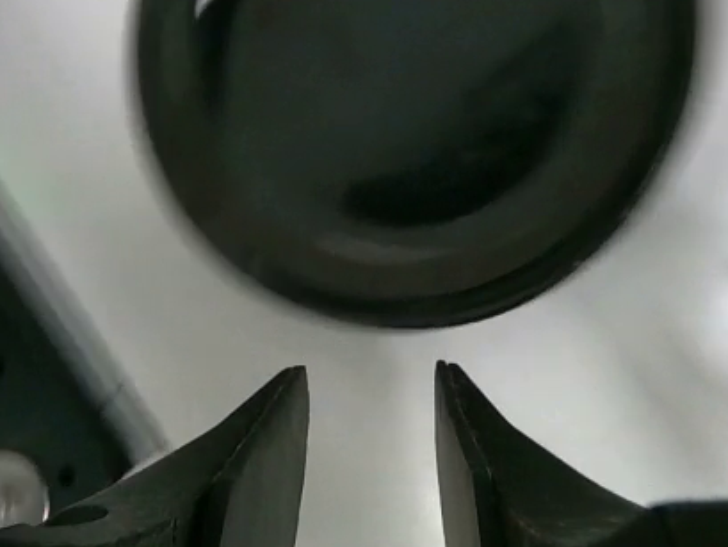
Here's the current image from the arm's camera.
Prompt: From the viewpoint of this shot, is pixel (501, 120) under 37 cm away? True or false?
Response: true

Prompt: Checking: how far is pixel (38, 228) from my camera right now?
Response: about 22.8 cm

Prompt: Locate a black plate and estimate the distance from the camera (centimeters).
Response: (419, 82), 19.2 cm

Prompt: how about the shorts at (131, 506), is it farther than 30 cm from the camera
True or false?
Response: no shorts in this image

